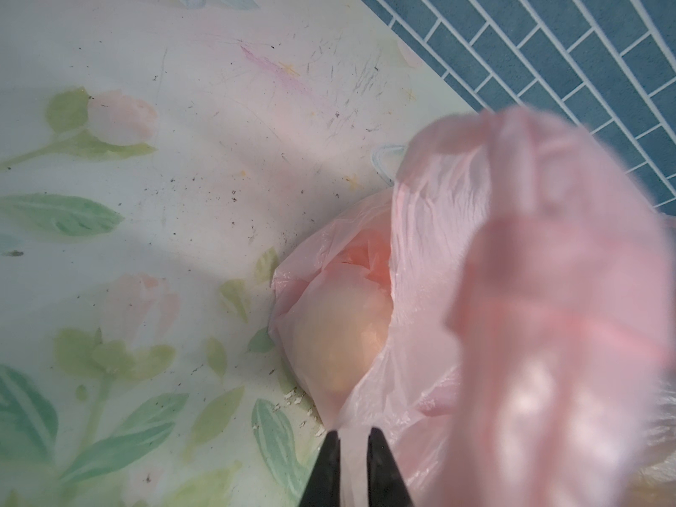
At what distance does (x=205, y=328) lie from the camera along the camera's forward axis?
0.625 feet

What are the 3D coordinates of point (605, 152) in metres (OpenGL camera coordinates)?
(0.541, 0.189, -0.561)

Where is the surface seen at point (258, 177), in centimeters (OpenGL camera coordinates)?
(-6.8, 6.0, -25.6)

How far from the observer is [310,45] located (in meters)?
0.365

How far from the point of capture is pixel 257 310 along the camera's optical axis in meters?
0.210

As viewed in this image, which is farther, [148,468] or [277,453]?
[277,453]

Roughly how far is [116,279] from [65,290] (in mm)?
23

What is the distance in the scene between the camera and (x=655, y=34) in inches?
16.82

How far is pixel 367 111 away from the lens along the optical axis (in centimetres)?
37.3

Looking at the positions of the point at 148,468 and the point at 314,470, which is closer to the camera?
the point at 314,470

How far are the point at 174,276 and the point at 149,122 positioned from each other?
4.63 inches

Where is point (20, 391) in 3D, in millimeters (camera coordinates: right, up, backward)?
(-156, -64, -143)

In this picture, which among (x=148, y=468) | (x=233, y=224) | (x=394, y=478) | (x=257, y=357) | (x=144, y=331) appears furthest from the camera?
(x=233, y=224)

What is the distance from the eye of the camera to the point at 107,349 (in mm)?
164

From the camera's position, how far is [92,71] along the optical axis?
0.741ft

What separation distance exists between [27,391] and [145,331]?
2.07 inches

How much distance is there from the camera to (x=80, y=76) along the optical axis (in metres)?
0.220

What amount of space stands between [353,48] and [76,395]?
1.479 feet

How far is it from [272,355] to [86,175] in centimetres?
16.3

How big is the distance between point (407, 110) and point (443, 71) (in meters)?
0.193

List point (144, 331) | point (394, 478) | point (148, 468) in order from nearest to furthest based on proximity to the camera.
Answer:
point (394, 478) → point (148, 468) → point (144, 331)

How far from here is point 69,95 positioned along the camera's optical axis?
21.1 centimetres

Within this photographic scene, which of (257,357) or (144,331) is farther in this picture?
(257,357)
